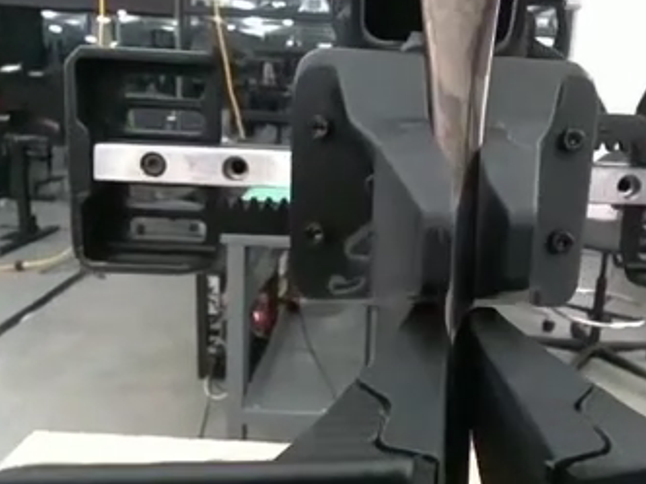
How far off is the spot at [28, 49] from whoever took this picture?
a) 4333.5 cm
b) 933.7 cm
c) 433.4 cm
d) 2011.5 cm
c
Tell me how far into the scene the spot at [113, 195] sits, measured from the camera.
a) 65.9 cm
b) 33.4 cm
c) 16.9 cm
c
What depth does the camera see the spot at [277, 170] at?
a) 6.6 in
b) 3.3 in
a
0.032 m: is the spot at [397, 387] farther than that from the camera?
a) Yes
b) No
a
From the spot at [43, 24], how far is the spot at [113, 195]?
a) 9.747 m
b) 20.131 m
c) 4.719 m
c
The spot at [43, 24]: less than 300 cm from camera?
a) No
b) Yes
a
